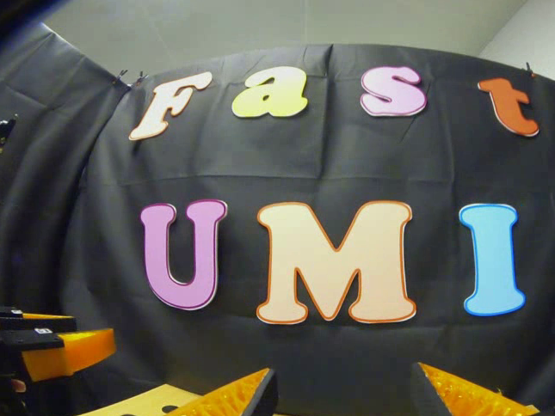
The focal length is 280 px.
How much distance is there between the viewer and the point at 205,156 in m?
0.77

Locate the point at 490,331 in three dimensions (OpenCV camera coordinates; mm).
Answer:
(466, 306, 418)

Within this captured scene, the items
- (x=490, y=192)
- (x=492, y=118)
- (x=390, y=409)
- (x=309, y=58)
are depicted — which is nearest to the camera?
(x=390, y=409)

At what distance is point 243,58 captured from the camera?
37.73 inches

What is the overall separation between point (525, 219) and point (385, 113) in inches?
20.56

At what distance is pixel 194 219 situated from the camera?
686 millimetres

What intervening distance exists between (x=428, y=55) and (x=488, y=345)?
113.2 centimetres

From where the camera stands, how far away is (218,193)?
709 millimetres

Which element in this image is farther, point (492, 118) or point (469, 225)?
point (492, 118)

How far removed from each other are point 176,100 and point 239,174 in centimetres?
51.6

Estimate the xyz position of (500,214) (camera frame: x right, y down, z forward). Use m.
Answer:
(0.544, -0.003, 0.519)

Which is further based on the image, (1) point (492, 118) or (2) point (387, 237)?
(1) point (492, 118)

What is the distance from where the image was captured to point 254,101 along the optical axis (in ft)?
2.71

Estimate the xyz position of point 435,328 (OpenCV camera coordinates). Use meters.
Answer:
(0.335, 0.294, 0.467)

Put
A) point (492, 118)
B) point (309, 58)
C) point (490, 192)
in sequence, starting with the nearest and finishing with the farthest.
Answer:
1. point (490, 192)
2. point (492, 118)
3. point (309, 58)

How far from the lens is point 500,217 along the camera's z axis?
20.31 inches

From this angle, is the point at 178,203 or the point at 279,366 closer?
the point at 279,366

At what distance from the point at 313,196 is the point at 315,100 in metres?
0.36

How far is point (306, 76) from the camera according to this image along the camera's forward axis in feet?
2.73

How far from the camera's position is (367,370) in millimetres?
486

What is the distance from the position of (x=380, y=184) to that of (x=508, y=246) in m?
0.37

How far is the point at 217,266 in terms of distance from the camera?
0.64 metres

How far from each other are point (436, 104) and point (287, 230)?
24.96 inches
